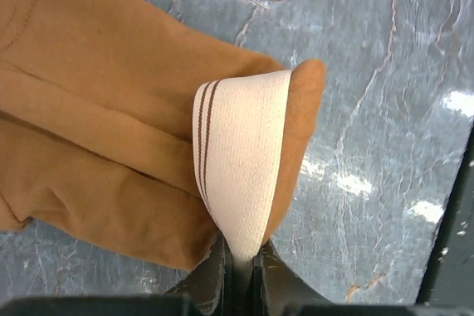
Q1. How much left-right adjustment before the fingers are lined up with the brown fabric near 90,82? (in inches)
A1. Left: 2.6 in.

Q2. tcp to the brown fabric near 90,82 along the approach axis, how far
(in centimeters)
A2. About 4.4 cm.

